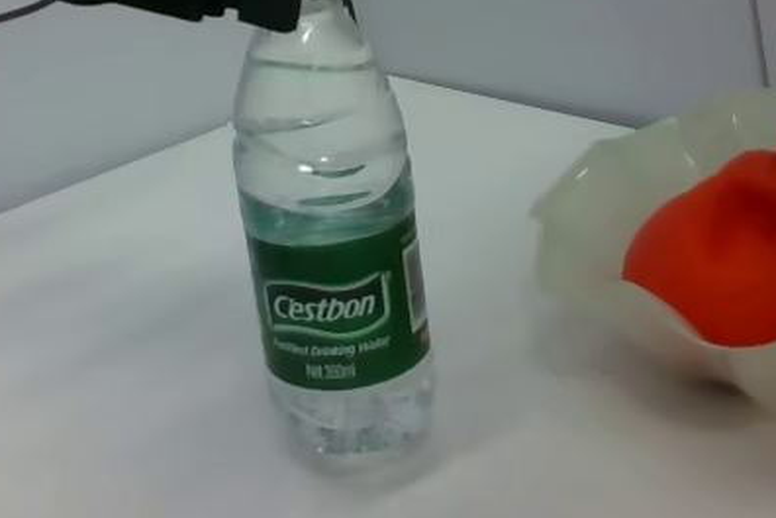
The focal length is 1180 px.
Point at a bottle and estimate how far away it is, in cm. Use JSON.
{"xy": [322, 167], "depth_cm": 38.7}
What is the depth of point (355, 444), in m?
0.421
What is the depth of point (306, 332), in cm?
40.3
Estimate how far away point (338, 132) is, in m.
0.387
